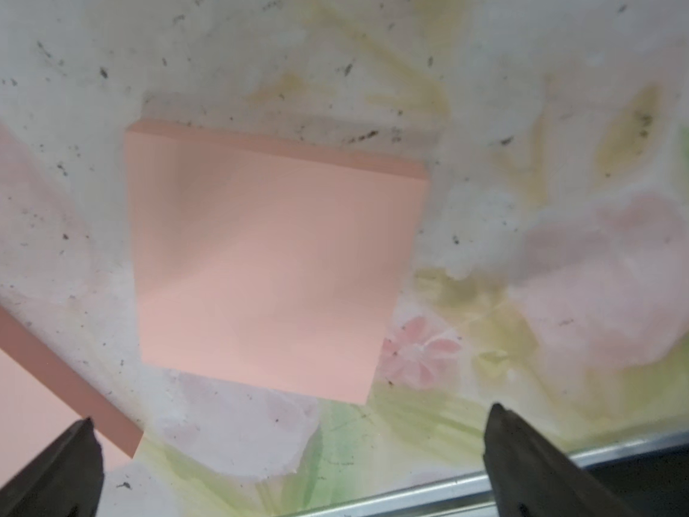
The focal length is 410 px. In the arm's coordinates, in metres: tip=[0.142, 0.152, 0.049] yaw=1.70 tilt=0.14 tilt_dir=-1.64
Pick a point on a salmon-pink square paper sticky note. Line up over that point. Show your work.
Salmon-pink square paper sticky note: at (269, 261)
Where the gripper would land: (306, 341)
Gap right in the picture ≈ -0.011 m
Gap up in the picture ≈ 0.026 m
Picture right, in the arm's axes = (cos(yaw), sin(yaw)) = (cos(1.70), sin(1.70)) = (-0.129, 0.992)
Picture up, in the arm's axes = (-sin(yaw), cos(yaw)) = (-0.992, -0.129)
Move = gap right * picture right + gap up * picture up = -0.011 * (-0.129, 0.992) + 0.026 * (-0.992, -0.129) = (-0.024, -0.014) m
Goal = tip + move = (0.142, 0.152) + (-0.024, -0.014) = (0.118, 0.138) m
Length of the move = sqrt((-0.024)^2 + (-0.014)^2) = 0.028 m
Lined up before the move (within 0.02 m)? 0.028 >= 0.02, so no
